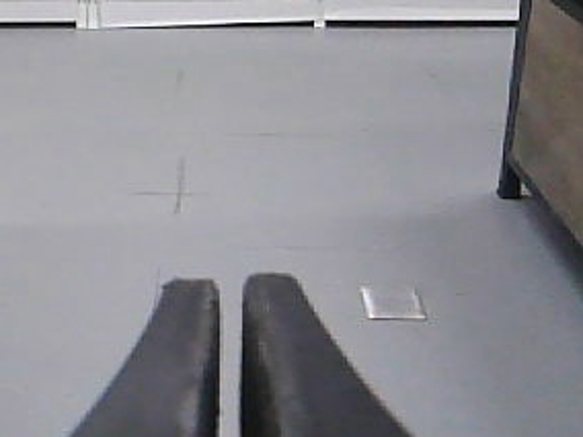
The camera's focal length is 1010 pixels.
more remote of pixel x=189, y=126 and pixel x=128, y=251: Pixel x=189, y=126
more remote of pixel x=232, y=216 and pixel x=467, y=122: Pixel x=467, y=122
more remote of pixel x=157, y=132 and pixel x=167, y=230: Pixel x=157, y=132
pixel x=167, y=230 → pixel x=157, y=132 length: 0.62 meters
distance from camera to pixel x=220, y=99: 3.12 meters
